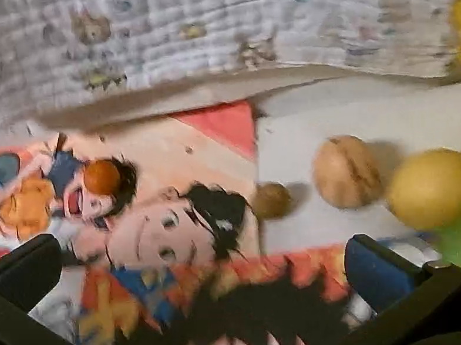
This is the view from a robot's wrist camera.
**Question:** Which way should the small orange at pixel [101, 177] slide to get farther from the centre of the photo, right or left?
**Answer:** left

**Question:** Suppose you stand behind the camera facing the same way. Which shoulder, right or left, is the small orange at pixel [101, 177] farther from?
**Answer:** right

